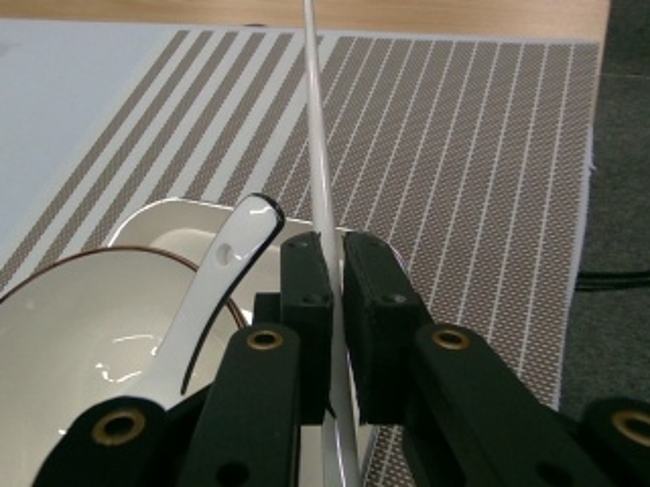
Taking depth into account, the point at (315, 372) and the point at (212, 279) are 6.3 centimeters apart.
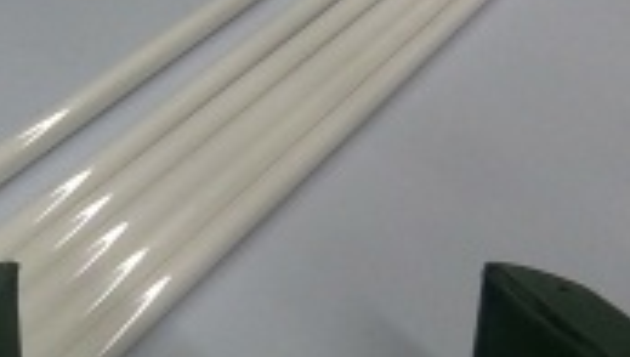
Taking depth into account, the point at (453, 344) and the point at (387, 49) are 5.9 centimeters apart.
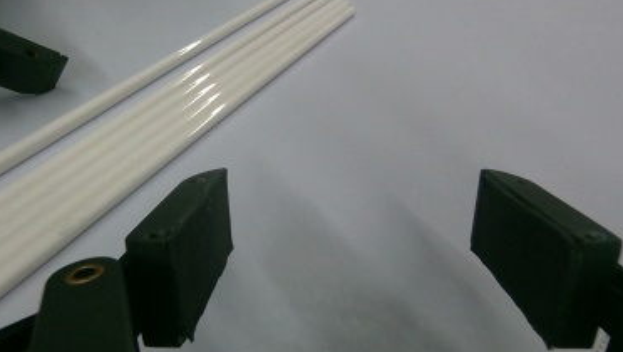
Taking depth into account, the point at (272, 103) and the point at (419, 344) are 10.2 centimeters apart.
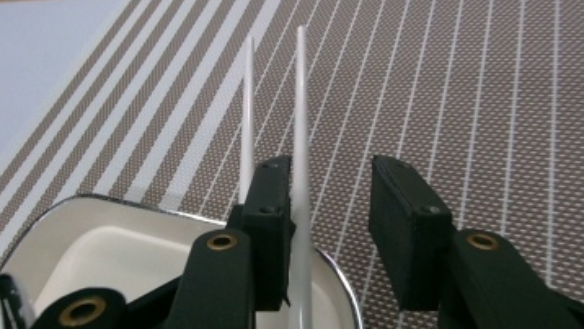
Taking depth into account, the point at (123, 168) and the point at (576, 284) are 19.2 centimeters apart.
